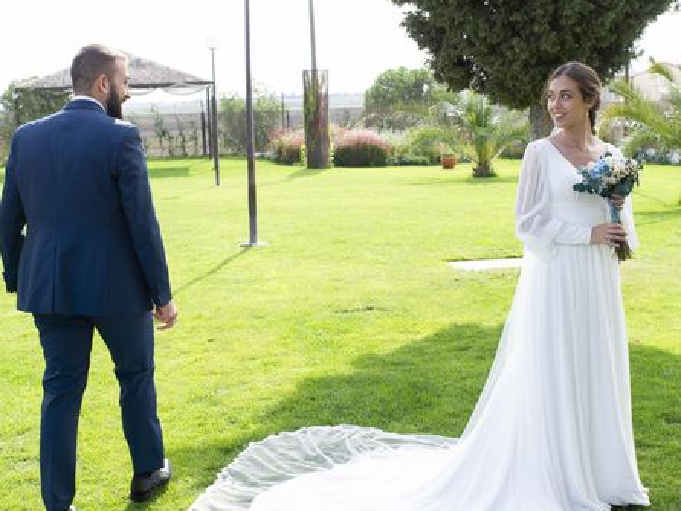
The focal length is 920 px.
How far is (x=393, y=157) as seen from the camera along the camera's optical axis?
3485cm

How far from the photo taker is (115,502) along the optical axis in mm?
4519

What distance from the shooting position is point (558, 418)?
4240 mm

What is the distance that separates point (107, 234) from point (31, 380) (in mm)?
3151

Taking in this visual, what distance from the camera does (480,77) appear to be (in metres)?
9.08

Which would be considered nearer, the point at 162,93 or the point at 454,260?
the point at 454,260

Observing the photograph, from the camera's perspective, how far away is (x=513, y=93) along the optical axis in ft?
29.1

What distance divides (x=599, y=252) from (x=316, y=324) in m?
4.29

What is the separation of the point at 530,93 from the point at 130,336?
565cm

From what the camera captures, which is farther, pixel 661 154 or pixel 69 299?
pixel 661 154

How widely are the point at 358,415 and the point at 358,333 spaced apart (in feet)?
7.33

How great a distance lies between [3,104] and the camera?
4393 centimetres

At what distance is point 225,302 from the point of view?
9.45 metres

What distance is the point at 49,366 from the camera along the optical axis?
13.7ft

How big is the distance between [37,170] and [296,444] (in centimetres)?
213

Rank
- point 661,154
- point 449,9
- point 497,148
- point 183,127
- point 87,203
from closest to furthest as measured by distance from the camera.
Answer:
point 87,203 < point 449,9 < point 497,148 < point 661,154 < point 183,127

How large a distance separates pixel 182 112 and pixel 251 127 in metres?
34.9

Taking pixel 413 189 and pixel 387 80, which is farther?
pixel 387 80

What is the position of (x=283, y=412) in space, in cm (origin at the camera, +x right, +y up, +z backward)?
(-37, -101, -590)

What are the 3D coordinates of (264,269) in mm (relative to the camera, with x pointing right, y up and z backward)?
(-935, -172, -11438)

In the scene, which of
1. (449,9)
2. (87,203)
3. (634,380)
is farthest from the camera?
(449,9)

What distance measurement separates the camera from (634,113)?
57.9 ft

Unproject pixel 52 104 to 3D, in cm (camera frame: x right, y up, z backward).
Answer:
(-1243, 652, -4041)
